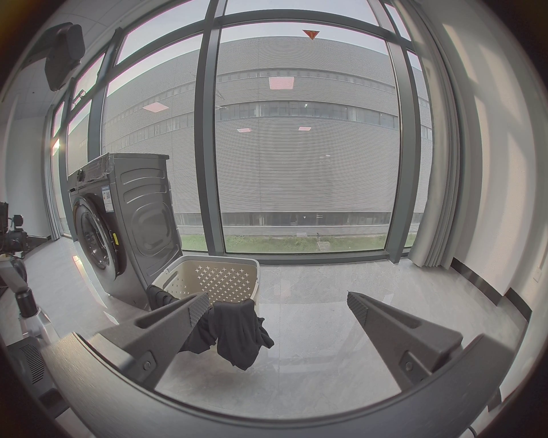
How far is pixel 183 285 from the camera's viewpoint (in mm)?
574

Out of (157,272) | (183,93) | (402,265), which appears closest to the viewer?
(157,272)

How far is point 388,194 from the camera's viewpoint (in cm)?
101.5

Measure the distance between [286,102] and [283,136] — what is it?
243 millimetres

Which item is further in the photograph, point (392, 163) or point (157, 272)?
point (392, 163)

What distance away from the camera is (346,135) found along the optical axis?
0.898m

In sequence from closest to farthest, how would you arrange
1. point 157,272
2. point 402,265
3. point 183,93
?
point 157,272, point 183,93, point 402,265

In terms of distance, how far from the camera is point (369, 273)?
95.3 centimetres

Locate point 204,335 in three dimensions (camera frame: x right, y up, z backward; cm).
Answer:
(-21.1, -35.1, -35.0)

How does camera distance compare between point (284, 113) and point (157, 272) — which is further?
point (284, 113)

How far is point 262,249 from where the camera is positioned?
3.901 feet

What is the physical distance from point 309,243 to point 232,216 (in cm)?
63.8

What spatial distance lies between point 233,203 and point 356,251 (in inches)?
43.12

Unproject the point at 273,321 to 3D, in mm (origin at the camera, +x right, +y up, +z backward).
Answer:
(-6, -514, -652)

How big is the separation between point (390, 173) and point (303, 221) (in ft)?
2.675

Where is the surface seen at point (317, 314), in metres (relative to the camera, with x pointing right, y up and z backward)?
(0.225, -0.501, -0.680)

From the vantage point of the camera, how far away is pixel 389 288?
0.782 meters

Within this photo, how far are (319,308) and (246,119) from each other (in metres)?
1.261

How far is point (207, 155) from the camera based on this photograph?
86.7 cm

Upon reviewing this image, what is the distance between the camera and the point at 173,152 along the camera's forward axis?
95.1 centimetres

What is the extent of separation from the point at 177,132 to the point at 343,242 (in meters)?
1.582

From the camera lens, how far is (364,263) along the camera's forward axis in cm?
108.8

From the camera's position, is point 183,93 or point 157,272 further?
point 183,93
